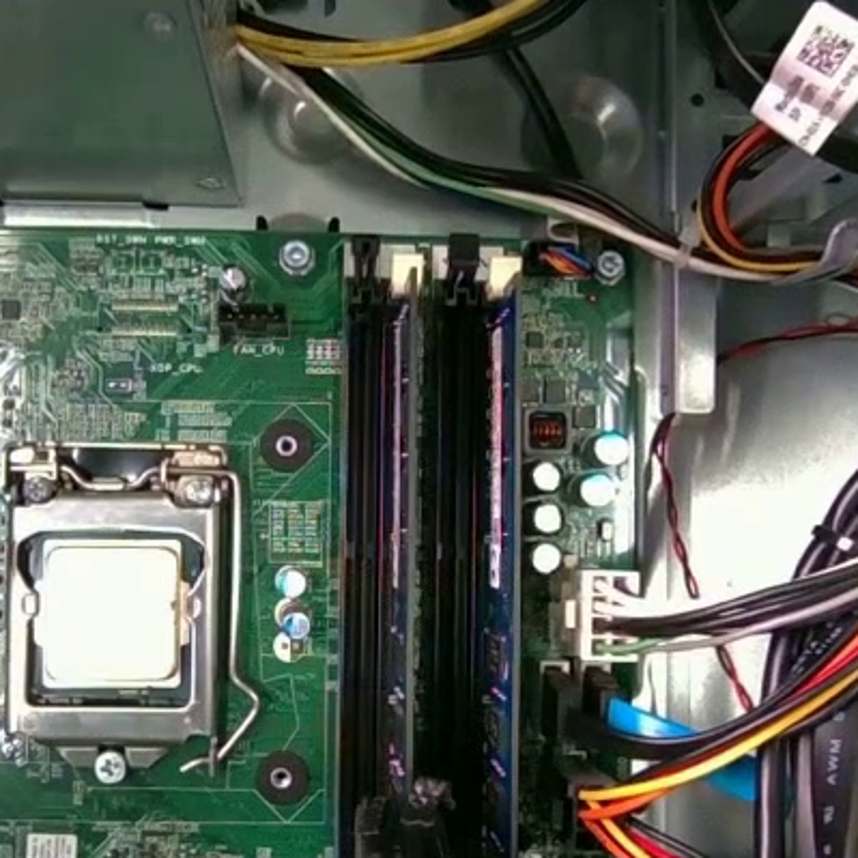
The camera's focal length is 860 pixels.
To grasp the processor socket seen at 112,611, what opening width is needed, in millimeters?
I'd say 31 millimeters.

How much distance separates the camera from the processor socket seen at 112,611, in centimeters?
19 centimeters or so.

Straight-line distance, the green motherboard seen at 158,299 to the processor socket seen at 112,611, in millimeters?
About 72 millimeters.

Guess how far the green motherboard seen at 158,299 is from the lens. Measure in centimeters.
It's about 20 centimeters away.

